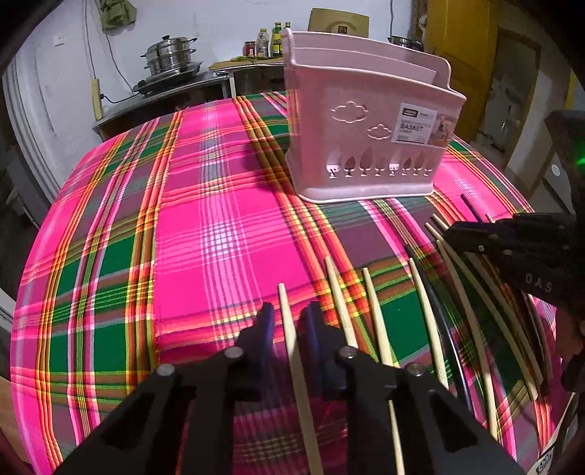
Distance between the point at column 338, row 132 and the point at column 441, row 330 please
Answer in cm. No need to be exact. Number only.
15
Check whether the distance from the camera to the point at column 338, row 132 exceeds 6.1 cm.
yep
Does the point at column 441, row 330 lie farther from the camera than the point at column 393, row 265?
nope
